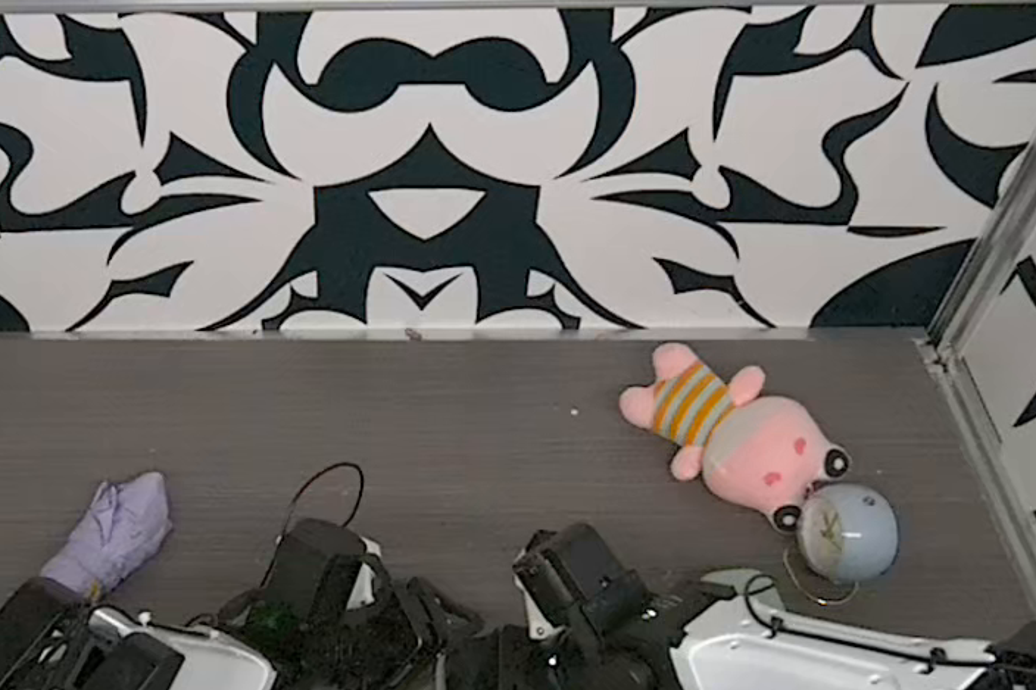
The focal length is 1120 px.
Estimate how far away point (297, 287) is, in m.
1.222
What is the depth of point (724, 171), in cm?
112.5
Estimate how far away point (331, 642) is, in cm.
83.4
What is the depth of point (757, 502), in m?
1.056
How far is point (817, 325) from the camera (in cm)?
126.2
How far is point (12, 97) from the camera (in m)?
1.044
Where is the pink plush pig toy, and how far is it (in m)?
(767, 455), 1.048 m
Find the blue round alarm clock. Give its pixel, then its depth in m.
(846, 534), 0.974 m
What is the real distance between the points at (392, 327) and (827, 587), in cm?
54.1
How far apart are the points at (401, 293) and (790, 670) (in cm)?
73.8
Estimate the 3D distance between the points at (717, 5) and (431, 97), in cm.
26.5
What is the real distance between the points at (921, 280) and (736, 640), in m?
0.759
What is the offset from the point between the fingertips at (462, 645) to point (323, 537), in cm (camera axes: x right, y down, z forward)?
-11.3, -10.4, -14.9
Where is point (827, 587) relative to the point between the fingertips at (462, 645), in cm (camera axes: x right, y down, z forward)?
33.5, -4.2, 5.4
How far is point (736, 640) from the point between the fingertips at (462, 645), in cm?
35.5
